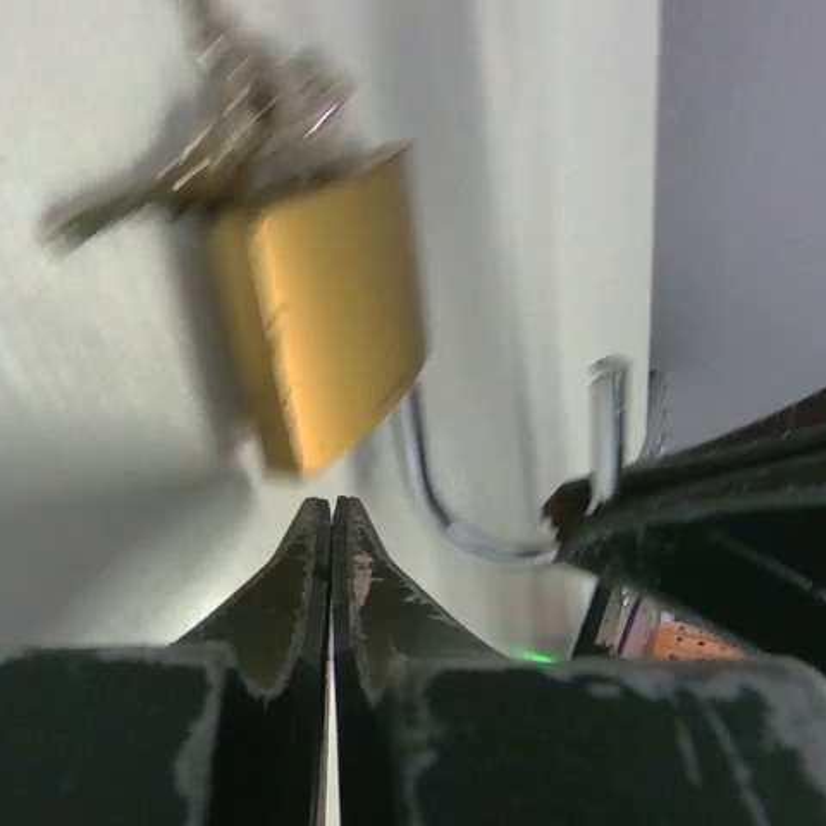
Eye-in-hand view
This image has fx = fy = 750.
In the gripper's forward direction, the gap from the tips to the brass padlock at (312, 245) measures 1.0 inches.
